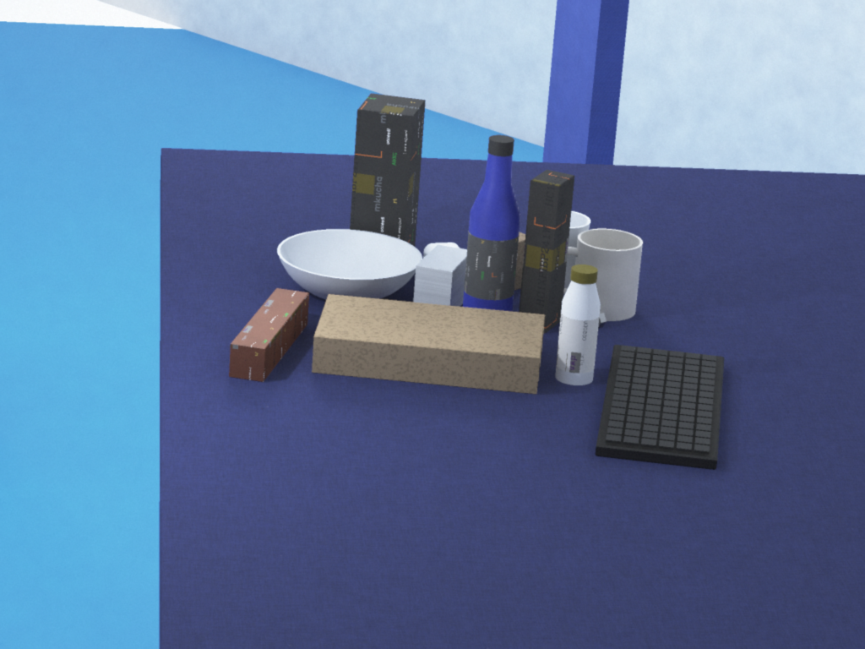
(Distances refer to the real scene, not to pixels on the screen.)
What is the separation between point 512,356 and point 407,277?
0.879ft

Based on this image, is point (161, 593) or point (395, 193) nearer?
point (161, 593)

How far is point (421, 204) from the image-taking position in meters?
3.590

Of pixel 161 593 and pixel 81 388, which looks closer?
pixel 161 593

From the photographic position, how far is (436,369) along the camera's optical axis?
9.826 feet

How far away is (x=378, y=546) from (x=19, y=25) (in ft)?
16.977

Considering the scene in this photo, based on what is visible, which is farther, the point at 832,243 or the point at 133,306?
the point at 133,306

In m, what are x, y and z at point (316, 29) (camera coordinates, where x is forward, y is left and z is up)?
(7.276, 0.318, 0.809)

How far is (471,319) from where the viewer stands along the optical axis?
3077 mm

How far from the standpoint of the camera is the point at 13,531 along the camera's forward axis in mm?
4550

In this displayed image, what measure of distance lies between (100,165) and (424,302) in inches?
131.83

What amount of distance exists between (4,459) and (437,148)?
219.3 cm

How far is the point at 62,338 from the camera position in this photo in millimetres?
5381

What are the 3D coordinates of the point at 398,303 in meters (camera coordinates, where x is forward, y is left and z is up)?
(3.106, 0.040, 0.024)

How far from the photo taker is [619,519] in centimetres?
270.5

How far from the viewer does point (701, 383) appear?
9.899ft

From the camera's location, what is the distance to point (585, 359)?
3.020 metres
